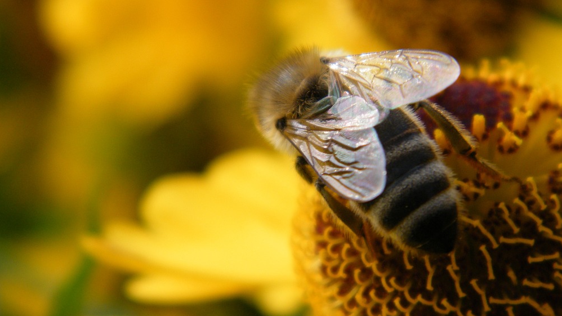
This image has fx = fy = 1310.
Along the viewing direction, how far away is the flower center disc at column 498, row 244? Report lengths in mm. 65 mm
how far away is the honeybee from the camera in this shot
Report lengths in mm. 61 mm
